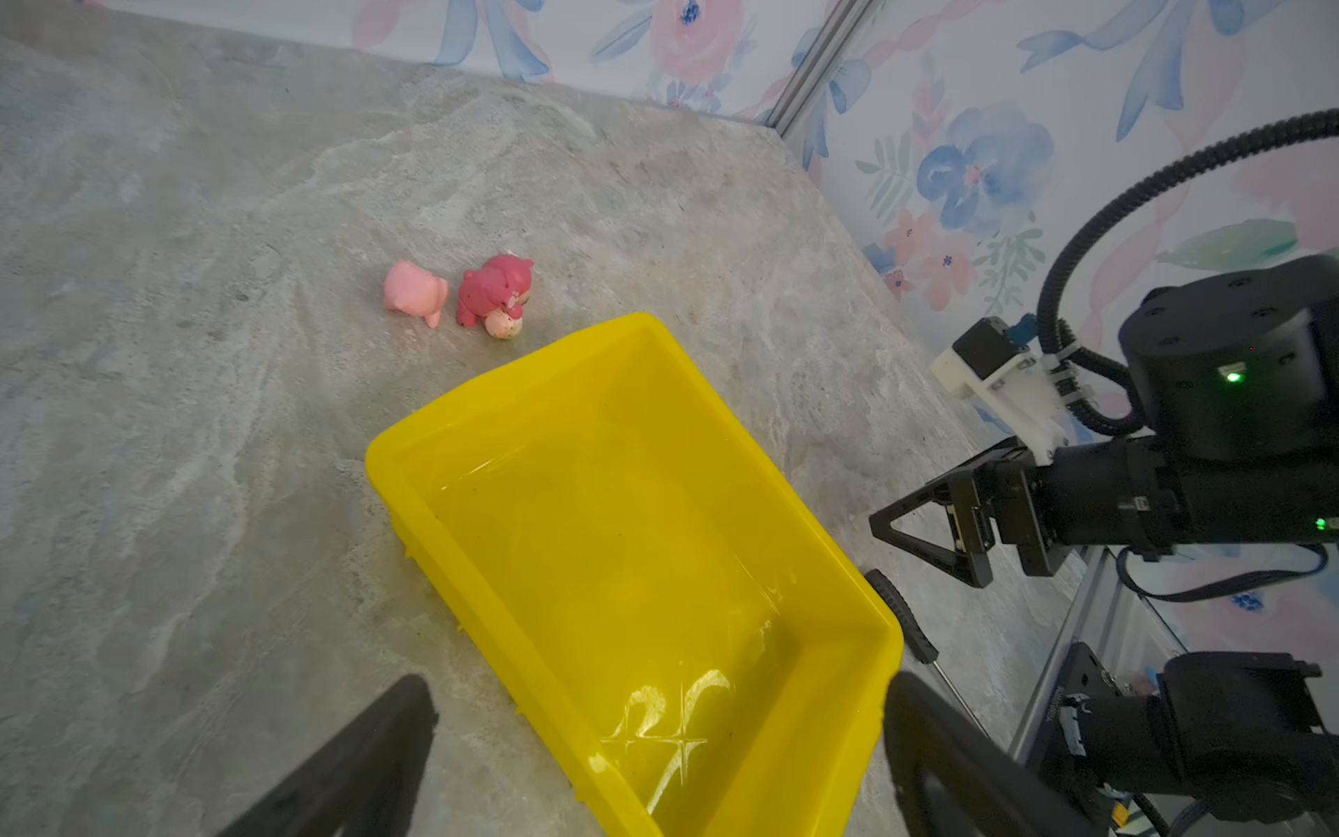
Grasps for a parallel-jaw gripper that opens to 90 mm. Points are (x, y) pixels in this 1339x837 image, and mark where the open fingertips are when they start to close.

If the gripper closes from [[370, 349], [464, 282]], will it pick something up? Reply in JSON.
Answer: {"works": false, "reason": "blocked"}

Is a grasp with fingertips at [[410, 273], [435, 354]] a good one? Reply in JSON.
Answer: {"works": true}

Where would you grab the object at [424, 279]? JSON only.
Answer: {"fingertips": [[377, 292], [449, 328]]}

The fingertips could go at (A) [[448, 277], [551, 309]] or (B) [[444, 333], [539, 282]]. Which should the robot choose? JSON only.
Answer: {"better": "A", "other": "blocked"}

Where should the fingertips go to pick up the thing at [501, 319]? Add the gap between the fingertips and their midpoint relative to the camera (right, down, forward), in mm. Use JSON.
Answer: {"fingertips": [[449, 281], [538, 319]], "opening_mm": 61, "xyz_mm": [-114, -80, 323]}

